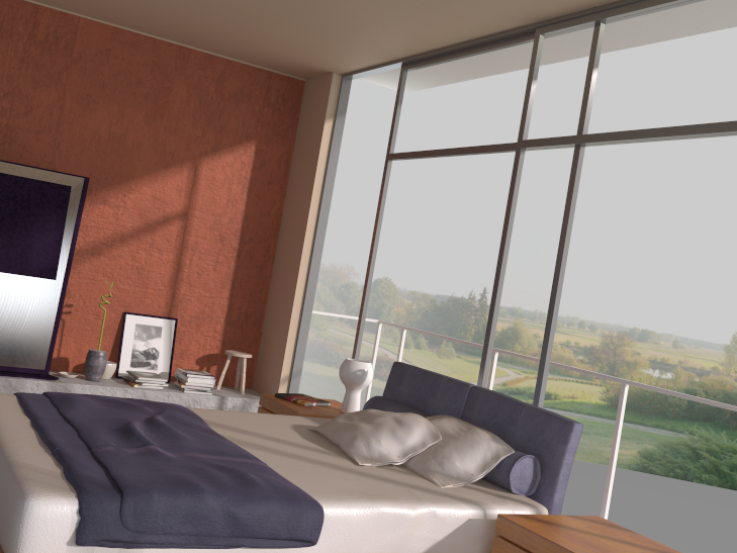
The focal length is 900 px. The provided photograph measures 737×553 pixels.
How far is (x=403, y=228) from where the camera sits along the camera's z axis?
81.2ft

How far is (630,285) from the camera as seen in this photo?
23.6 metres

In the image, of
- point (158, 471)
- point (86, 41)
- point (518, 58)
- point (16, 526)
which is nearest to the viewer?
point (16, 526)

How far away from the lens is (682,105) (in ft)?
77.0

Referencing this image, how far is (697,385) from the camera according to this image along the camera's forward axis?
75.9ft

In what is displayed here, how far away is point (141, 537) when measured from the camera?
3.05m

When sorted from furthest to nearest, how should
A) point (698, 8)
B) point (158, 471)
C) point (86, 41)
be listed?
1. point (86, 41)
2. point (698, 8)
3. point (158, 471)

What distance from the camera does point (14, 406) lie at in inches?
167

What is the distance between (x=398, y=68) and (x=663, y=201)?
1793 centimetres

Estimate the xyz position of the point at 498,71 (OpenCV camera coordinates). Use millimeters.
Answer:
(994, -1565, 6774)

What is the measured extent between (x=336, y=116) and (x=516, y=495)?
4520mm

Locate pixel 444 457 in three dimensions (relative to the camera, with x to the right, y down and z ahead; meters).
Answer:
(0.35, 0.84, 4.19)

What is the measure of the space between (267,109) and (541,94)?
17356mm

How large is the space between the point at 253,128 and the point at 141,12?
1533 millimetres

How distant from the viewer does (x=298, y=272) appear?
305 inches

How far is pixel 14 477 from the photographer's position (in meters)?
3.14

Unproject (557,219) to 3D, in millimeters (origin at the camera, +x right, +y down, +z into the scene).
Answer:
(5096, -1527, 23979)

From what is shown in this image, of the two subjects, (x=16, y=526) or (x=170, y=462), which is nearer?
(x=16, y=526)

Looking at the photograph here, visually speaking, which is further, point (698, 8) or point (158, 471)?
point (698, 8)

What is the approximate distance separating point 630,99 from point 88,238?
19.3 meters

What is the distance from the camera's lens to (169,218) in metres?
7.78

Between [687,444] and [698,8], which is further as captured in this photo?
[687,444]

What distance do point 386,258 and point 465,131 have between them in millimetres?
4105
